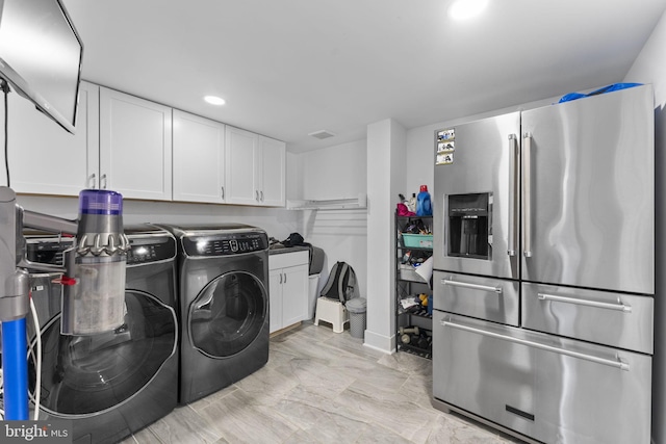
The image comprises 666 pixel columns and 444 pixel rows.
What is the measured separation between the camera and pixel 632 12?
129 cm

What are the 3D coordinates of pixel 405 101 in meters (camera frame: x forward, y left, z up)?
(2.27, -0.61, 1.02)

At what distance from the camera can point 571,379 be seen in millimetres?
1389

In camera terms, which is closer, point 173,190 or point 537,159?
point 537,159

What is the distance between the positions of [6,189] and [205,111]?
2299mm

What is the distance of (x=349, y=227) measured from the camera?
11.3 ft

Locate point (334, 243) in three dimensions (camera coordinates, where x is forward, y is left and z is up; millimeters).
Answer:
(3592, -21, -292)

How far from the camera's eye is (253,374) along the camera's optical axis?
2.24 metres

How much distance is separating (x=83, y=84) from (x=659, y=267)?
11.8ft

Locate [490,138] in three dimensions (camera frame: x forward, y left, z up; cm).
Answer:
(162, -95, 50)

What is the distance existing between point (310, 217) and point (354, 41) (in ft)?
8.48

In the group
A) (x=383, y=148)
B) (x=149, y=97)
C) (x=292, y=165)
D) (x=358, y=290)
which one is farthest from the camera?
(x=292, y=165)

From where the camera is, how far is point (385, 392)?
6.57ft

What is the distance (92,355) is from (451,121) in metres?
3.23

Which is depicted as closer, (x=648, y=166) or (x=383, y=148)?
(x=648, y=166)

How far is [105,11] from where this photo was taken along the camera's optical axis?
1.29 m

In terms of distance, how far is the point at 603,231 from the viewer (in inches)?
52.2

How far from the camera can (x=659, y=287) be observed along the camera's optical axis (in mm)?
1337

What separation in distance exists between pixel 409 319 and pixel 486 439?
131 cm

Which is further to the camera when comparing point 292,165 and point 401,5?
point 292,165

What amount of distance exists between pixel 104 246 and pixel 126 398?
1.60 metres

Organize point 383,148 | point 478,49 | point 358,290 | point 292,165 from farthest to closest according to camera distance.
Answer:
1. point 292,165
2. point 358,290
3. point 383,148
4. point 478,49

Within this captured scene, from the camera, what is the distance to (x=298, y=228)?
3.97 meters
